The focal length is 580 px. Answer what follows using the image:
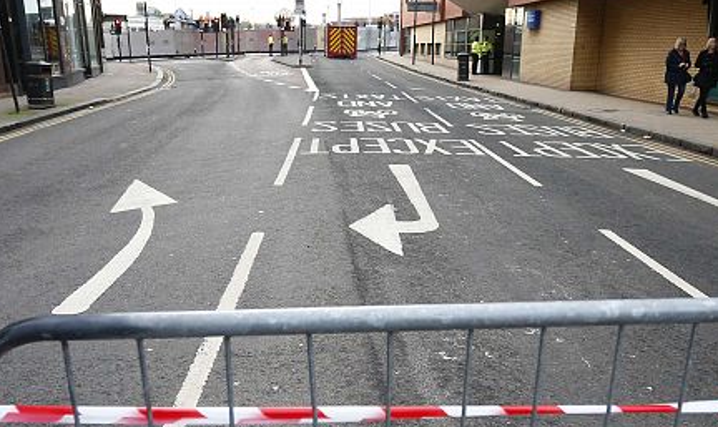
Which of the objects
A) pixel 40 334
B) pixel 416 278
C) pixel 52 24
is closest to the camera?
pixel 40 334

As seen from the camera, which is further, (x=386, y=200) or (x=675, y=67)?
(x=675, y=67)

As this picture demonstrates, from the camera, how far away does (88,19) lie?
3030 cm

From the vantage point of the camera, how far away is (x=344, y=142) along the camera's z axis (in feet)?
36.9

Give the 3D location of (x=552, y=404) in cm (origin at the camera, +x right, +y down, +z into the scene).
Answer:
(106, 105, 325)

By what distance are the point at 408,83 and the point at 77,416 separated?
1032 inches

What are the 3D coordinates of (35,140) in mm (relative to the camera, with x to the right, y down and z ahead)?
(-6586, -1492, 11482)

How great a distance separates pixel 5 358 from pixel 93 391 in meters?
0.86

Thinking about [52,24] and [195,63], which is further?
[195,63]

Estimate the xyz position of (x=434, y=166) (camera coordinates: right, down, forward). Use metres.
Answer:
(1.19, -0.75, 9.22)

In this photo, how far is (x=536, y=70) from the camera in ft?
84.5

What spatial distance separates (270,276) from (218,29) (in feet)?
190

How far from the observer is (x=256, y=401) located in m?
3.21

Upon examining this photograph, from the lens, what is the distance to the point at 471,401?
3282 mm

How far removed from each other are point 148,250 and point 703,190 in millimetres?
7355

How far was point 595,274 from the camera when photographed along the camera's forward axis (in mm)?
5066

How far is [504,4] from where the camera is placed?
30555 millimetres

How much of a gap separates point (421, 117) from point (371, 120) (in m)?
1.69

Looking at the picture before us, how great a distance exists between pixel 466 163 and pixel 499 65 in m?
26.9

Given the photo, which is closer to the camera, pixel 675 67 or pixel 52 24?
pixel 675 67

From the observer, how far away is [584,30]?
22.3 meters

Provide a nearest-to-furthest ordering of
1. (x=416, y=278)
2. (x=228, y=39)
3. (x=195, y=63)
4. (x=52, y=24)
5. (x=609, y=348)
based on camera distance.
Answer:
(x=609, y=348) → (x=416, y=278) → (x=52, y=24) → (x=195, y=63) → (x=228, y=39)

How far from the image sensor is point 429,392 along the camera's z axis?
3.32m
